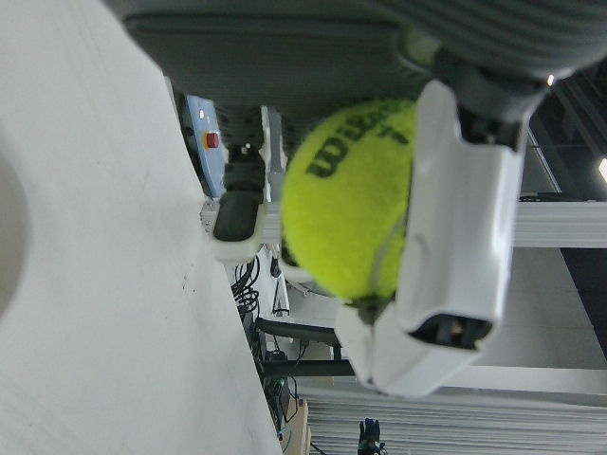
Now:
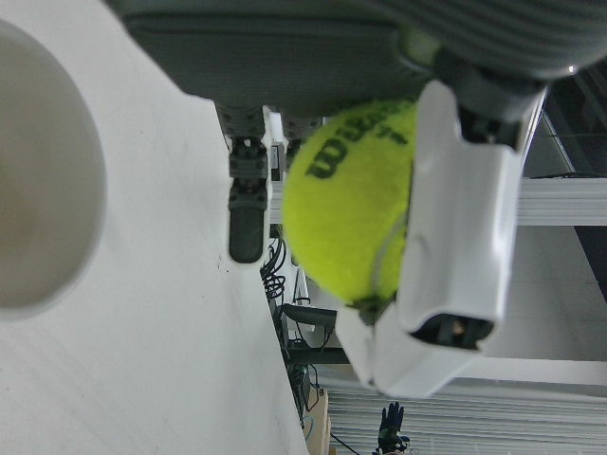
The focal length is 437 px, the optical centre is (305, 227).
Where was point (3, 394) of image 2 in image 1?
out of view
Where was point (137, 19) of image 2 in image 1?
on the gripper
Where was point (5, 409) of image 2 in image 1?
out of view
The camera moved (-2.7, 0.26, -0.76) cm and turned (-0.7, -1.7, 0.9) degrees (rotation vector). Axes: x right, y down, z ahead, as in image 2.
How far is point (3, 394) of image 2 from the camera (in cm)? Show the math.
Match in image 1: out of view, so can't triangulate
Estimated depth ~ 24.9 cm
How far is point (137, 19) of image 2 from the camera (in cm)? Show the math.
Match in image 1: it moves with the camera, so can't triangulate
Estimated depth ~ 7.8 cm
